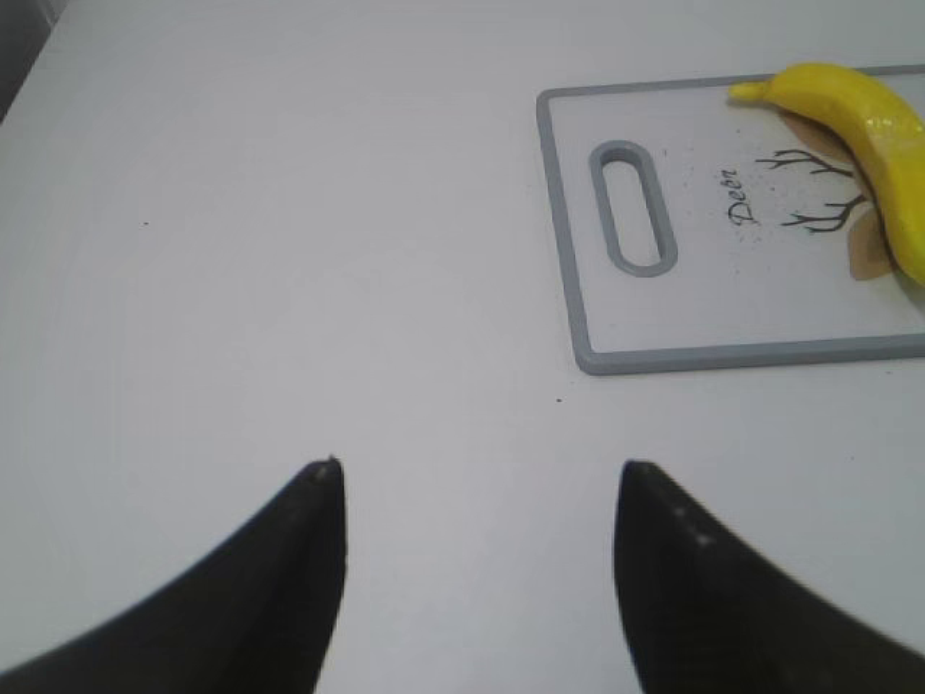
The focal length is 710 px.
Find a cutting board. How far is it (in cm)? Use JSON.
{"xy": [717, 223], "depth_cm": 42.5}
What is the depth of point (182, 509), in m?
0.348
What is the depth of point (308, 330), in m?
0.404
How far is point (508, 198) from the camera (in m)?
0.453
